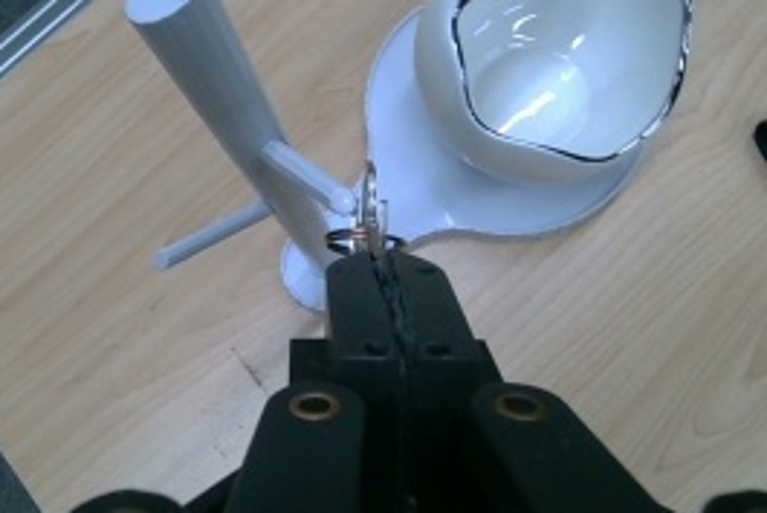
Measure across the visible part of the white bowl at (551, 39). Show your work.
Actual span ≈ 13.4 cm
Edge pixels: (415, 50), (684, 50)
Span in the image = 684 − 415 = 269 px
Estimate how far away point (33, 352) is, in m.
0.393
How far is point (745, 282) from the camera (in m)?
0.348
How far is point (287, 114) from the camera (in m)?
0.408
